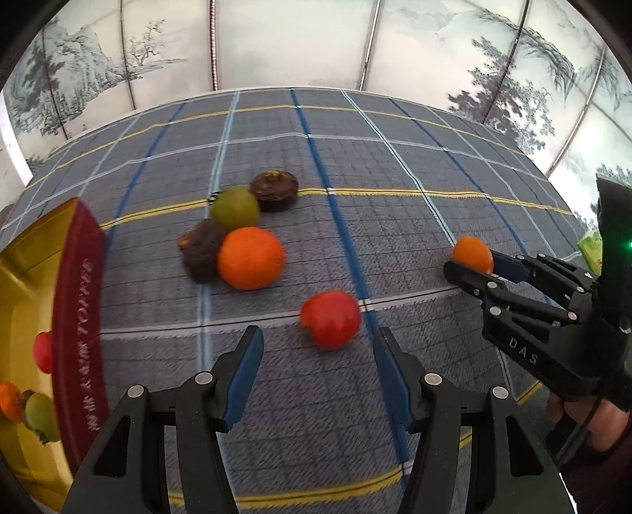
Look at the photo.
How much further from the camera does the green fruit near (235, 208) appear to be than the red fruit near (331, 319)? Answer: 30 millimeters.
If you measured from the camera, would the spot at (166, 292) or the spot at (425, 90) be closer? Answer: The spot at (166, 292).
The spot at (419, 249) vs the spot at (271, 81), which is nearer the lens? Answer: The spot at (419, 249).
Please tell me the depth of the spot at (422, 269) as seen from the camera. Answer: 174 millimeters.
